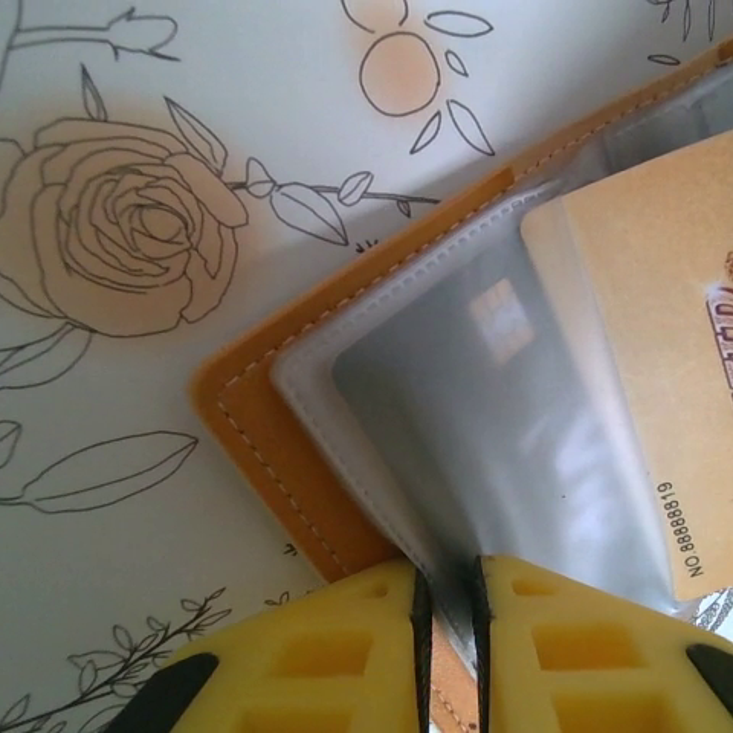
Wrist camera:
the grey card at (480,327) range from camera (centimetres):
9
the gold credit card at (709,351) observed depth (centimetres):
9
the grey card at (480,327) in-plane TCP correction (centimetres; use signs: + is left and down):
(0, -4)
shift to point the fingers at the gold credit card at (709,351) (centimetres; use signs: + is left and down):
(-4, -3)
